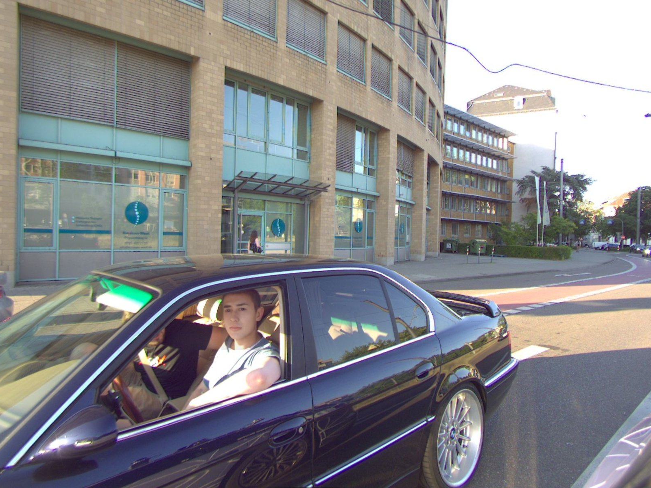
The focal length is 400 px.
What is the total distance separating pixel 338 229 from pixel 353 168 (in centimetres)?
298

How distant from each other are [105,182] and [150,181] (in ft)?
11.9

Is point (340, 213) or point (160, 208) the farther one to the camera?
point (340, 213)

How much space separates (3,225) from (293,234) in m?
9.64

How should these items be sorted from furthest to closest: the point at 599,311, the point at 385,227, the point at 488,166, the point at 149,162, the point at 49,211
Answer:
the point at 488,166 → the point at 385,227 → the point at 149,162 → the point at 49,211 → the point at 599,311

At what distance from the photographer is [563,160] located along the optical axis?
166 ft

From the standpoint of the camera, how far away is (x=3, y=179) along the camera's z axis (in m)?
9.52

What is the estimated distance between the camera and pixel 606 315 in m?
8.74

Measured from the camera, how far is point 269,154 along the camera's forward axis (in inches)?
608

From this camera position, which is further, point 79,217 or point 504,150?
point 504,150

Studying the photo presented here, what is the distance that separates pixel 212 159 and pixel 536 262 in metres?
24.9

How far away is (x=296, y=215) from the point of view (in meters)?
16.7

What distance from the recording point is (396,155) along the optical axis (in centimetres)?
2138

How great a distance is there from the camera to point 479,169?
5238 centimetres

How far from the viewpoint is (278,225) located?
1587 centimetres

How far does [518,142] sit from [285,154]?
54894mm

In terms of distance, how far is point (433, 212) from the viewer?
30.7m

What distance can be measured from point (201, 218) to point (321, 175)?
5.71 m

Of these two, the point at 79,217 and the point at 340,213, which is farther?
the point at 340,213

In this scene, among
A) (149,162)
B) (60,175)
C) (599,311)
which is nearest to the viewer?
(599,311)

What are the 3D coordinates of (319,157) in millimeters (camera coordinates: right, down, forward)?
(-260, -3432, 16604)

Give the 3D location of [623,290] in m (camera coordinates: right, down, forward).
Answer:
(9.81, 1.48, 13.77)

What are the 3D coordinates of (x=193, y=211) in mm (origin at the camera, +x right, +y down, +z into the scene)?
(-4273, -1004, 12868)
